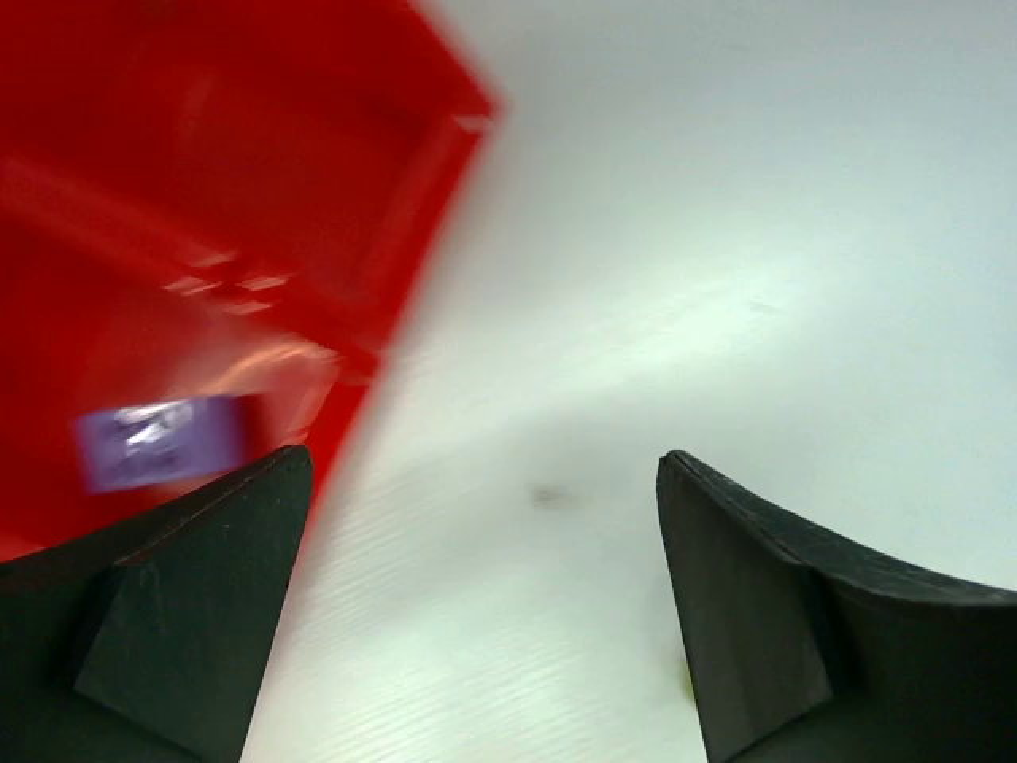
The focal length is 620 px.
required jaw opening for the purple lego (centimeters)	3.1
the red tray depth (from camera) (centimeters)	28.6
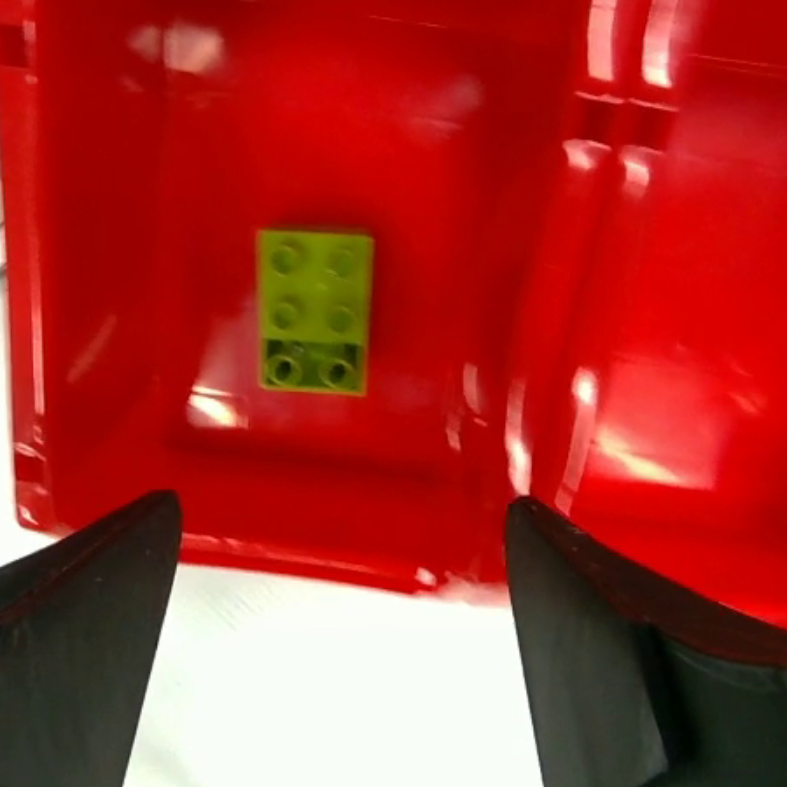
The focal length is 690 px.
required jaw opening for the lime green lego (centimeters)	3.2
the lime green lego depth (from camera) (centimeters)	19.6
